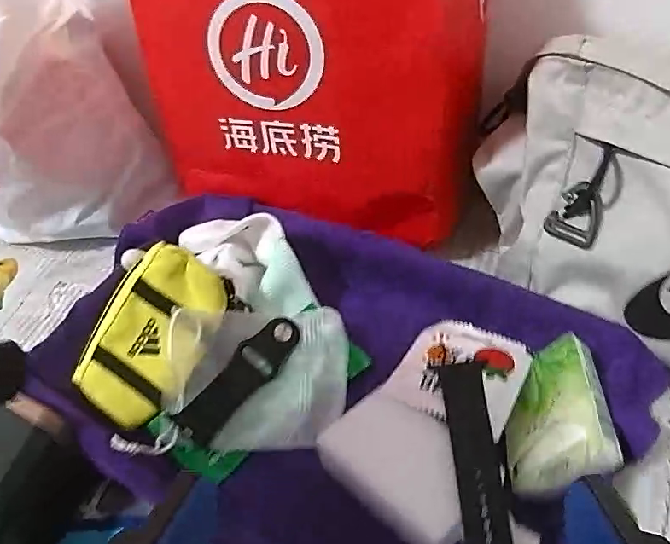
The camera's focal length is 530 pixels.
> The surface at column 109, row 410 vs the surface at column 488, row 37, which is nearer the lens?
the surface at column 109, row 410
> The surface at column 68, row 44 vs the surface at column 271, row 23, which is nearer the lens?
the surface at column 271, row 23
> The surface at column 67, row 79 vs the surface at column 617, row 404, which is nearer the lens?
the surface at column 617, row 404
> i need the depth for the surface at column 616, row 288
roughly 276 millimetres
> The surface at column 617, row 404 and the surface at column 67, row 79: distance?
roughly 436 millimetres
